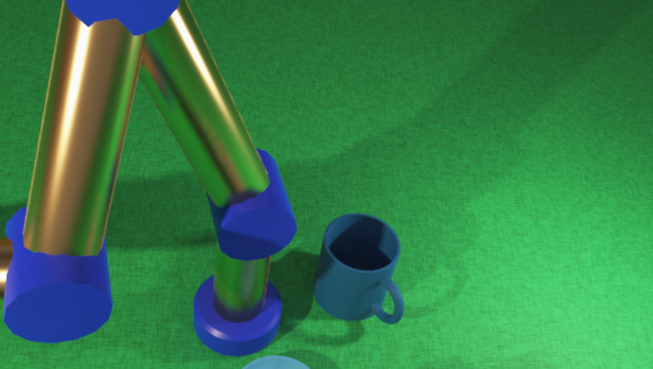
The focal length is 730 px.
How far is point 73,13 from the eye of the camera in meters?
0.42

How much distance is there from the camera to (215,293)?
0.70 m

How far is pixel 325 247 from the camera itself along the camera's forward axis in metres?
0.73

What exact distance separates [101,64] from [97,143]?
5.0cm

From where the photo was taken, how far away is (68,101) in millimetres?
441

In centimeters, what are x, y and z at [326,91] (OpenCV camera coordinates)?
(0.1, -13.5, 105.4)

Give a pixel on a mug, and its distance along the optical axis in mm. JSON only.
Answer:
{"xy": [363, 253], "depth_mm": 813}

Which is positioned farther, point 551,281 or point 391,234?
point 551,281

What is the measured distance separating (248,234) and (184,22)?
20.1 cm

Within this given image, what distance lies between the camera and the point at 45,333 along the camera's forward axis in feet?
1.60

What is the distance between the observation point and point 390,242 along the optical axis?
773mm

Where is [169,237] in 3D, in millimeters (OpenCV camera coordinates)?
(-176, 60, 820)

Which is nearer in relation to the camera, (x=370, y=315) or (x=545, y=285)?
(x=370, y=315)

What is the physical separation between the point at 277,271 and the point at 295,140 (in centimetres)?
22.3

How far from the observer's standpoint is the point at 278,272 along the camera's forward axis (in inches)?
31.81

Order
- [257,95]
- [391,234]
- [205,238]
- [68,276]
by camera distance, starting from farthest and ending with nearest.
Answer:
[257,95] → [205,238] → [391,234] → [68,276]

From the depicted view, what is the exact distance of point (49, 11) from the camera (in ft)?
3.58

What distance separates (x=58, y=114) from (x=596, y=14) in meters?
1.14
